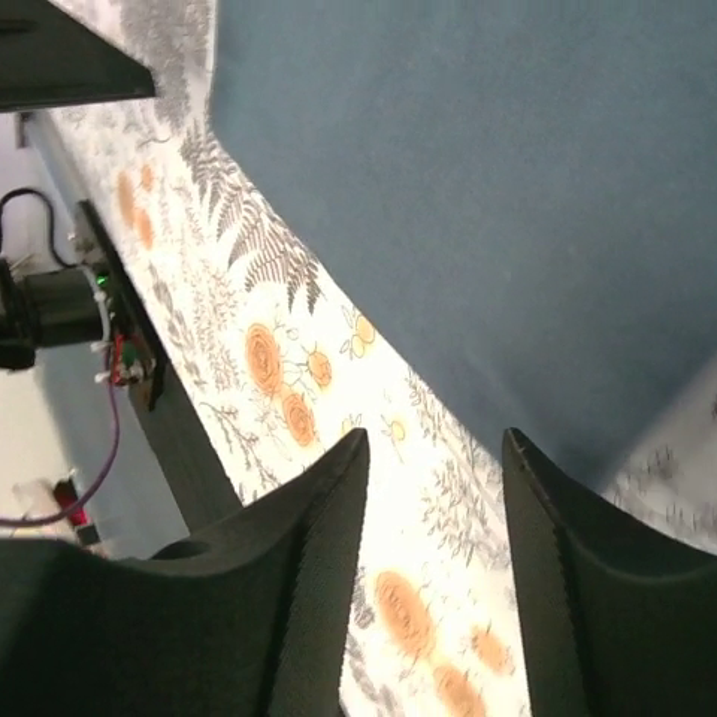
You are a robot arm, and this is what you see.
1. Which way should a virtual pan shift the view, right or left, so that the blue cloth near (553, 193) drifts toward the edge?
left
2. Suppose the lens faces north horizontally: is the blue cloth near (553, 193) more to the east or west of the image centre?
east
